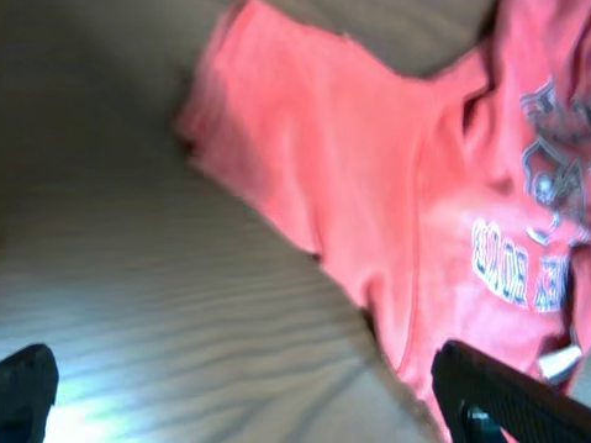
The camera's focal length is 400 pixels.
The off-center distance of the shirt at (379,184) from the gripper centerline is 8 centimeters right.
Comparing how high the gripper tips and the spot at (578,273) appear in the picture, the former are lower.
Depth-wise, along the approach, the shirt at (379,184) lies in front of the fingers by 14 centimeters.
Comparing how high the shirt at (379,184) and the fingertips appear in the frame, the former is higher.
